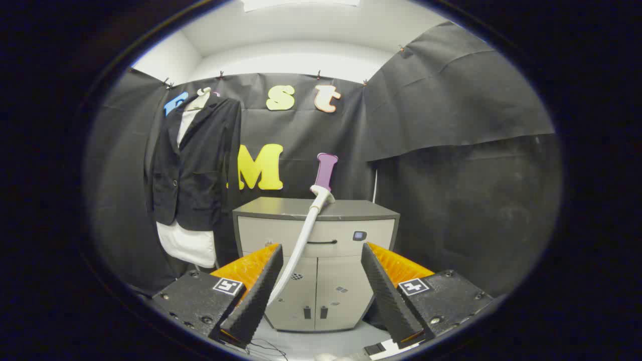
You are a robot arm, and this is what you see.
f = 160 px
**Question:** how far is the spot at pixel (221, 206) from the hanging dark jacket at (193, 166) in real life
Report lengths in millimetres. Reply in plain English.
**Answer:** The distance from the hanging dark jacket at (193, 166) to the spot at pixel (221, 206) is 212 mm.

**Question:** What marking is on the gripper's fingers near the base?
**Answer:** black-and-white square tags

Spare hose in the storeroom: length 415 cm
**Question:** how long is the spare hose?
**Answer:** 415 cm

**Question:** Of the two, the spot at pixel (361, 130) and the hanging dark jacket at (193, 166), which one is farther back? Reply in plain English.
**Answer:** Of the two, the spot at pixel (361, 130) and the hanging dark jacket at (193, 166), the farther is the spot at pixel (361, 130).

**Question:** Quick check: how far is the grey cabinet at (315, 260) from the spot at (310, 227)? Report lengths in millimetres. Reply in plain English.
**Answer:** As the crow flies, the grey cabinet at (315, 260) to the spot at (310, 227) is 163 mm.

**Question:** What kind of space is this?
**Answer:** small room lined with black sheeting

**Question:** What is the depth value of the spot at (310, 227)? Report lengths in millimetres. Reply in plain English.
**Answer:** The spot at (310, 227) is at a depth of 407 mm.

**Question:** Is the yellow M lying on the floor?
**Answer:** No, it's up on the black wall covering.

